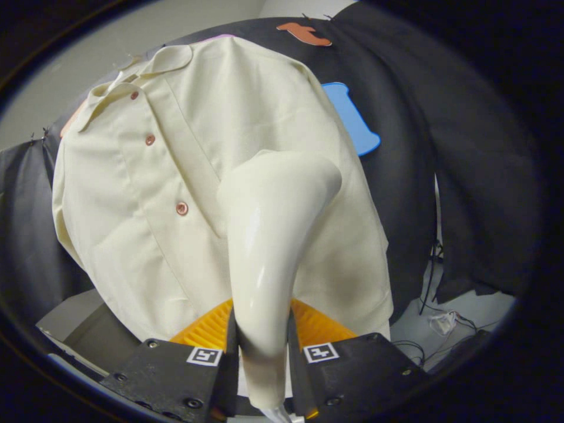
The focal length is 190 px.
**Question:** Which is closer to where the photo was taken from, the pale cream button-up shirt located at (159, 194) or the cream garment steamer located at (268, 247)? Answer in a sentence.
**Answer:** The cream garment steamer is the nearer one.

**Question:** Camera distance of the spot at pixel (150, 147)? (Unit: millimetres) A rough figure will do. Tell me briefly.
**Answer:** Somewhere near 151 millimeters.

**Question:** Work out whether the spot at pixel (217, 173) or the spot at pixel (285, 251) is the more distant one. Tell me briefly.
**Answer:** The spot at pixel (217, 173), I'd say.

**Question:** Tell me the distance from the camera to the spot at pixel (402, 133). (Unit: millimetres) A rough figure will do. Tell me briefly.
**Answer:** About 515 millimeters.

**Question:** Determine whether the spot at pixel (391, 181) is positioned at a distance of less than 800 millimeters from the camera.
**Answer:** Yes

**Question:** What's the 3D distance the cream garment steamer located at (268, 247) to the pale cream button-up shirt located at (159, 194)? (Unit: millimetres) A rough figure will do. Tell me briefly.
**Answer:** roughly 125 millimeters

